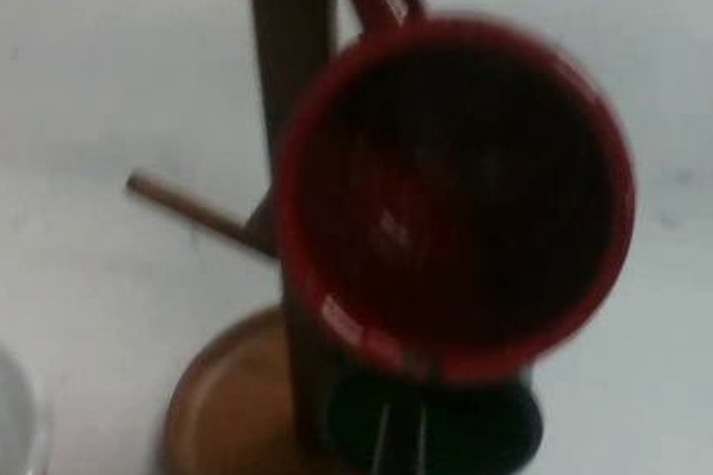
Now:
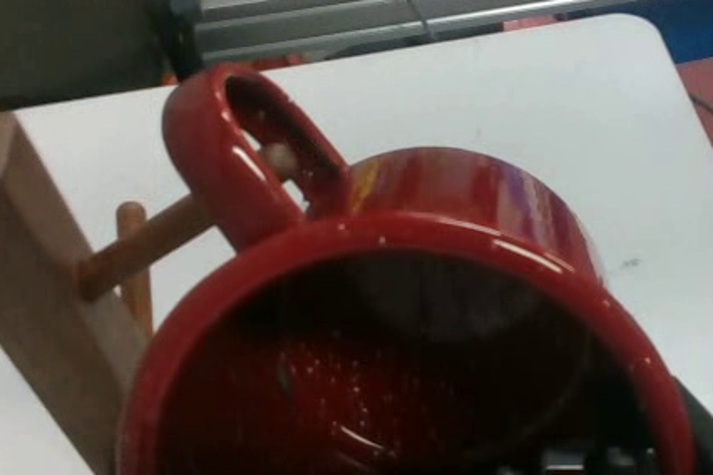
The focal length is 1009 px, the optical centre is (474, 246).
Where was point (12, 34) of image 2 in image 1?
out of view
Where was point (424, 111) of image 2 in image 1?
[511, 9]
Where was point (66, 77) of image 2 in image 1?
out of view
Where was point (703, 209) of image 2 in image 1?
out of view
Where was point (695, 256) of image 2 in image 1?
out of view
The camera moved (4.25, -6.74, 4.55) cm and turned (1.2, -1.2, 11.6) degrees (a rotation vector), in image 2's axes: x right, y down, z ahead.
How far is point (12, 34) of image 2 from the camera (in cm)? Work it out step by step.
In image 1: out of view, so can't triangulate
Estimated depth: about 79.9 cm
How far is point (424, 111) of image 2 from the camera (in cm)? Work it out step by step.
In image 1: (511, 9)
Lens distortion: small
Without the rotation = (511, 9) rotated by (-1.2, 1.2, -11.6) degrees = (486, 26)
Shift in y = 26 - 111 = -85 px
Pixels from centre = 26 - 246 = -220 px
Depth = (focal length * move down - pixels from centre * move ahead) / shift = (1009 * (-6.74) - (-220) * 4.55) / (-85) = (-6800.66 - (-1001)) / (-85) = -5799.66 / (-85) = 68.2 cm
